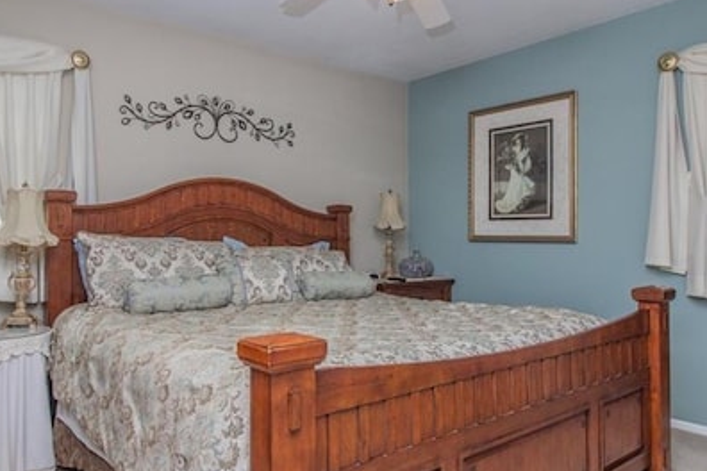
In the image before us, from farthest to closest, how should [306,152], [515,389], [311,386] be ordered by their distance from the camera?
[306,152], [515,389], [311,386]

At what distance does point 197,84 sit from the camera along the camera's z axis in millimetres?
3970

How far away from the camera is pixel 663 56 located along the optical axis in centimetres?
369

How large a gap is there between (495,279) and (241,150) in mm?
2176

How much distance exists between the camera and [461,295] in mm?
4862

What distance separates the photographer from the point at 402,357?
1.83m

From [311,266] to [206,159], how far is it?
1.11 metres

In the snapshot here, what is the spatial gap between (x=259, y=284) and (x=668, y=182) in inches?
98.8

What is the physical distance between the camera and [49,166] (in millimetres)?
3273

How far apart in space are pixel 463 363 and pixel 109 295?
6.41 ft

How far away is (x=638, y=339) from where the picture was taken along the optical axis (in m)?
2.68

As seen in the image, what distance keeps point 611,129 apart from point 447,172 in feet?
4.46

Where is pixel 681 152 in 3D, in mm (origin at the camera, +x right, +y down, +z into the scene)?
(1942, -487, 3635)

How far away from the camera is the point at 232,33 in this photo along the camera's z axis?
13.1 feet

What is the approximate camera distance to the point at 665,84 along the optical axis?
3.68 meters

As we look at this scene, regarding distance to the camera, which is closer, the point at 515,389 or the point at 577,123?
the point at 515,389

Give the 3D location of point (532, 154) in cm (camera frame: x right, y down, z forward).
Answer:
(130, -59, 439)

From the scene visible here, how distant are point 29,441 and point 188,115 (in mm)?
2234

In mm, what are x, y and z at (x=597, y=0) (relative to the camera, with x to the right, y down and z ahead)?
(1440, -1391, 3653)

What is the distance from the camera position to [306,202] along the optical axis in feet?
15.0

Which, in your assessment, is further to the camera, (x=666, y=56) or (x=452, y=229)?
(x=452, y=229)

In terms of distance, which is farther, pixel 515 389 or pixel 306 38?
pixel 306 38

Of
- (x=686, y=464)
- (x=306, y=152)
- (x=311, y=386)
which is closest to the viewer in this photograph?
(x=311, y=386)
